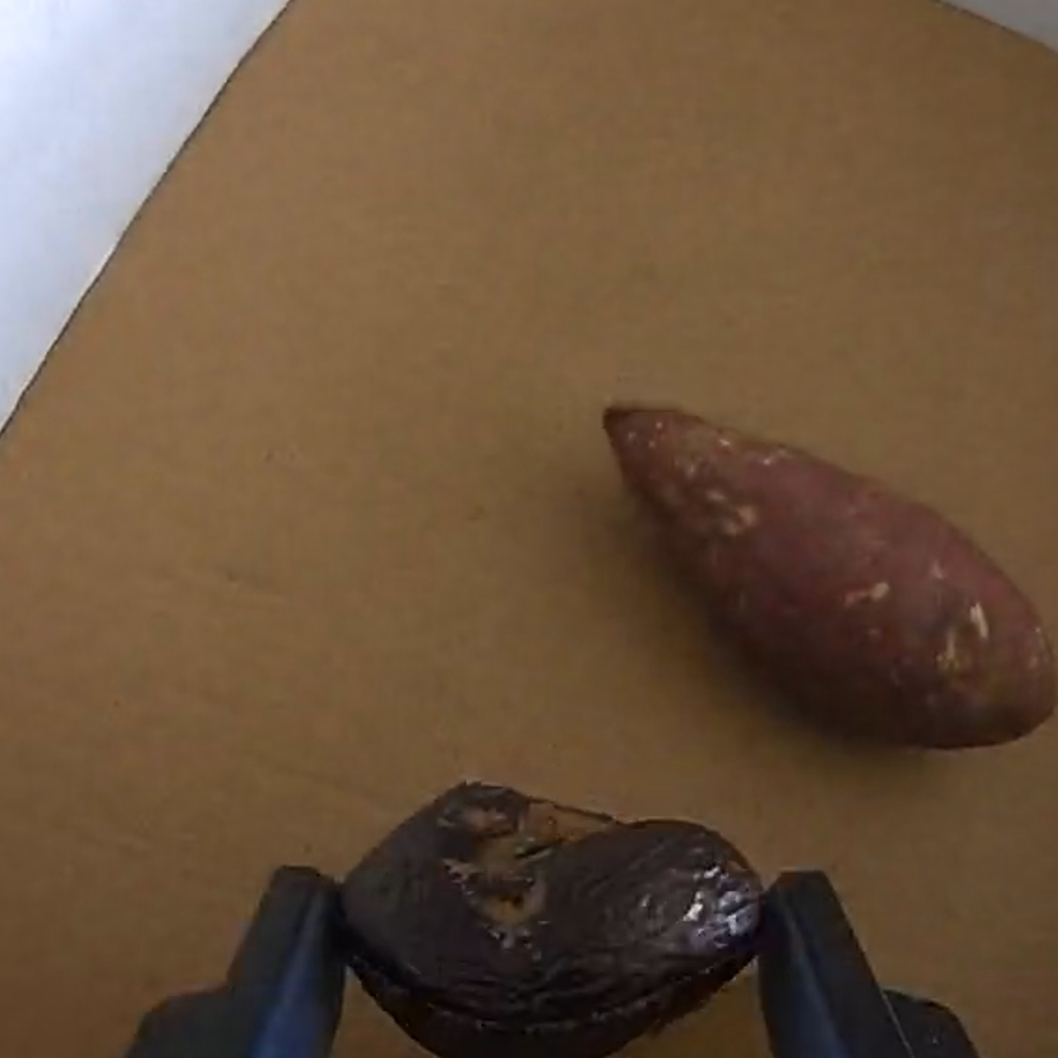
Do you think the dark wrinkled fruit near (x=558, y=939) is too wide for the gripper fingers if they open to 2 cm? Reply YES or NO. YES
quick one: does the dark wrinkled fruit near (x=558, y=939) move right or left to get to the reddish sweet potato? right
in terms of distance from the camera, is the reddish sweet potato farther or closer than the dark wrinkled fruit near (x=558, y=939)? farther
